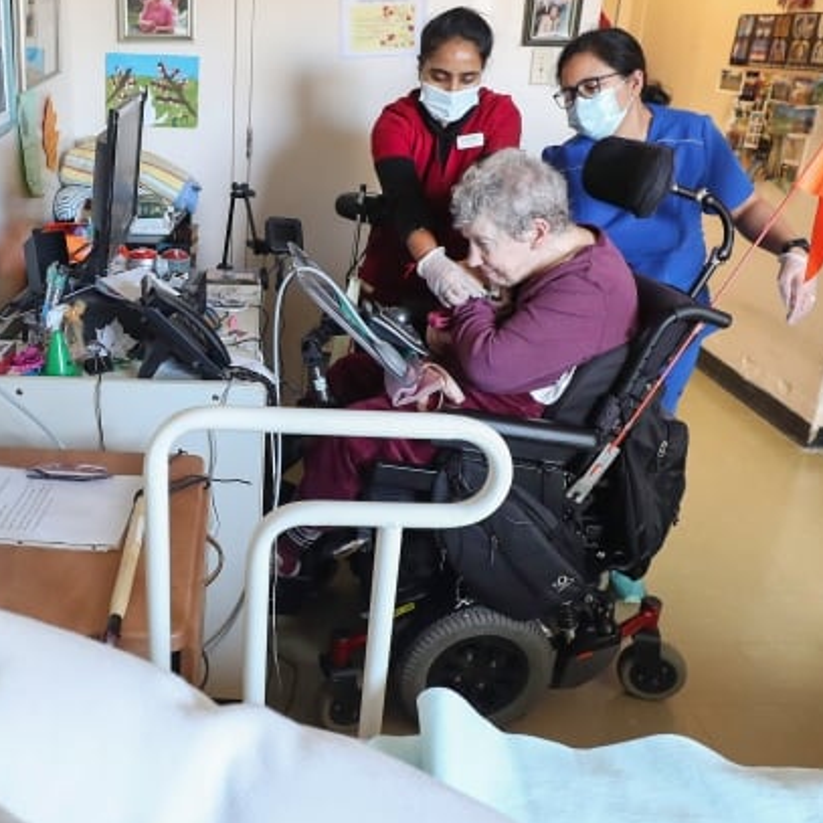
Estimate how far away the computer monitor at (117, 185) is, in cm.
179.6
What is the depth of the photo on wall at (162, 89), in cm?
282.8
